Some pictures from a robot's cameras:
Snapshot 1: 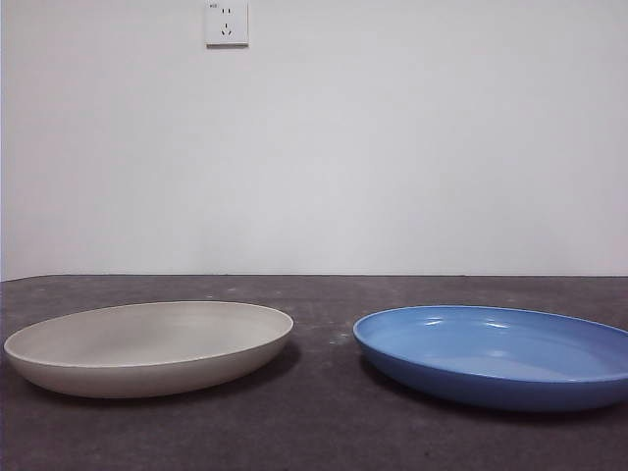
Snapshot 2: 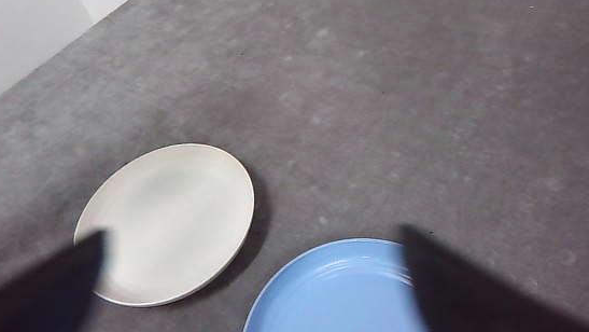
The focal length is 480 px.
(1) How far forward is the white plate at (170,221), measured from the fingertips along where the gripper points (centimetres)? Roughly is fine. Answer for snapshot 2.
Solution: 34
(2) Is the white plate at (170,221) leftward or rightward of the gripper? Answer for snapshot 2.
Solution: left
